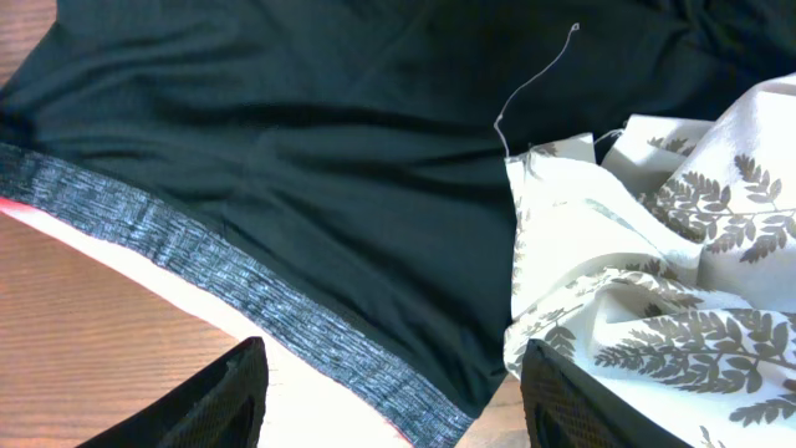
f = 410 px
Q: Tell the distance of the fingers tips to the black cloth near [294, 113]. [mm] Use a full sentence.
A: The separation between the fingertips and the black cloth near [294, 113] measures 193 mm.
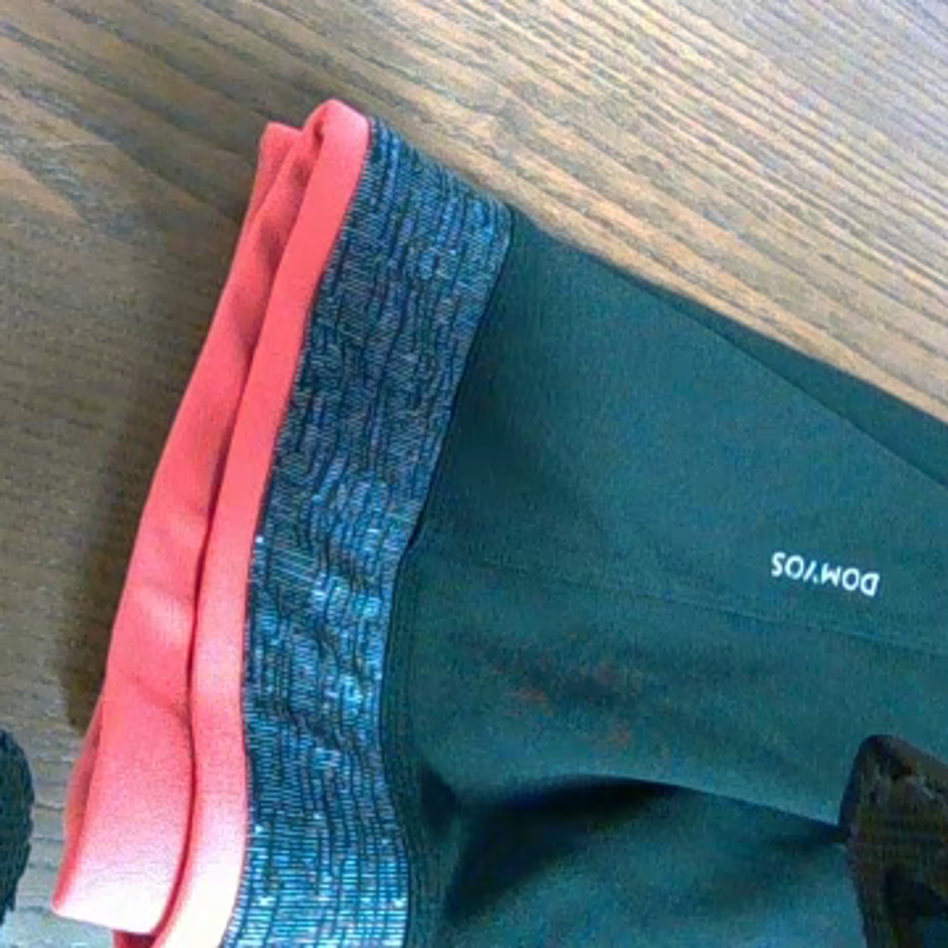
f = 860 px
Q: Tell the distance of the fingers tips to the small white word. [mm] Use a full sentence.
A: The separation between the fingertips and the small white word measures 188 mm.
